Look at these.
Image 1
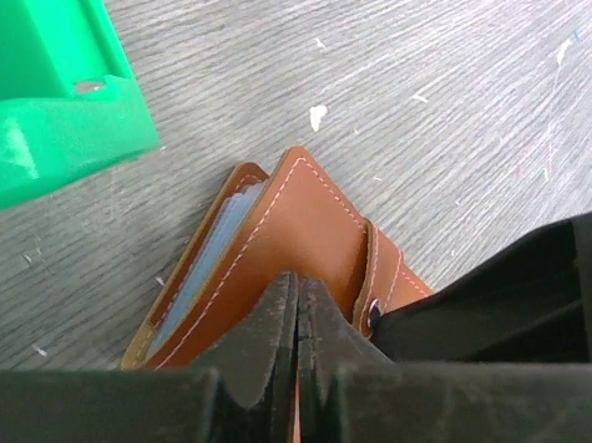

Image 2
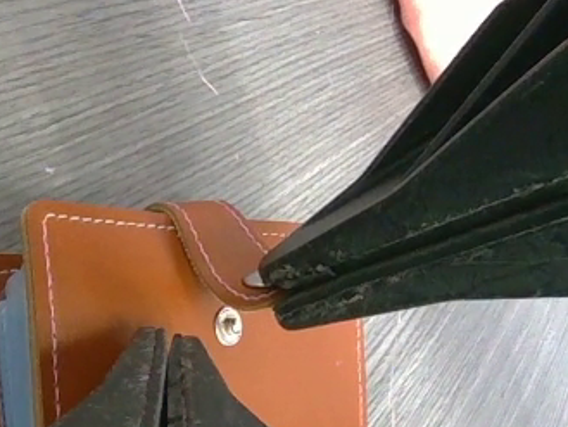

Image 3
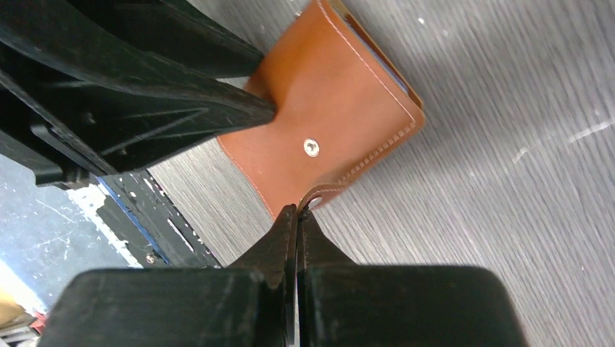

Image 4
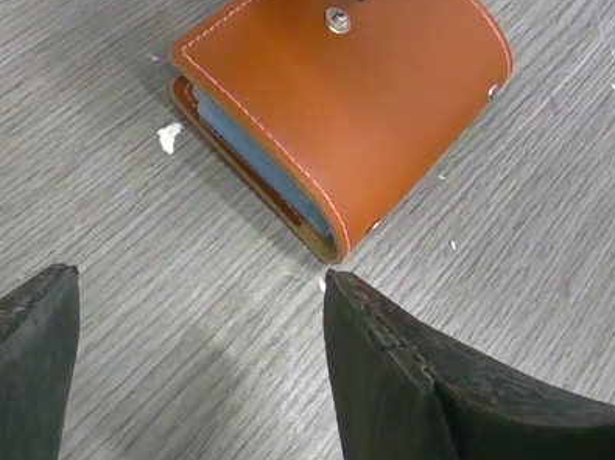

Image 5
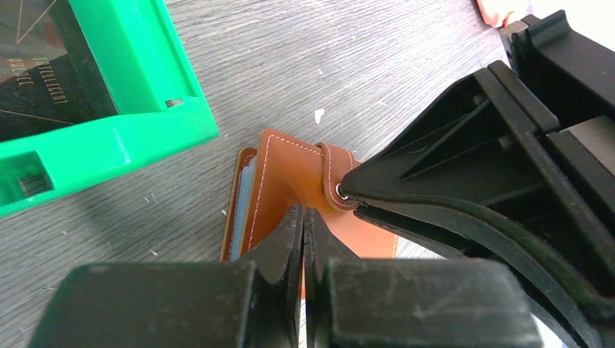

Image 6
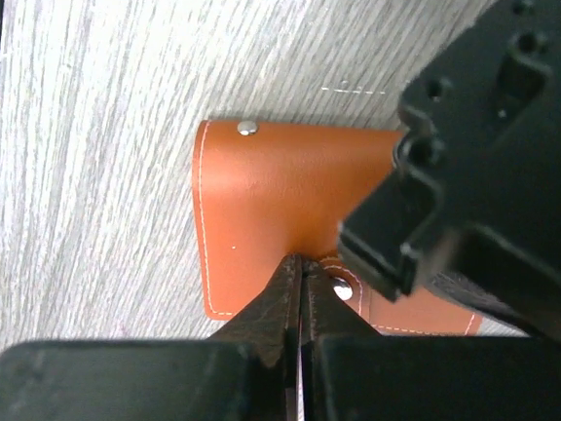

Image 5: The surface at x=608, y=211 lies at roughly 6cm from the camera.
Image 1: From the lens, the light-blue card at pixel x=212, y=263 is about 14cm away.
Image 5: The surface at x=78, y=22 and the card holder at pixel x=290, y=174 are 10cm apart.
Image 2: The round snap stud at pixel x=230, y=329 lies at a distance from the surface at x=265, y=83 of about 10cm.
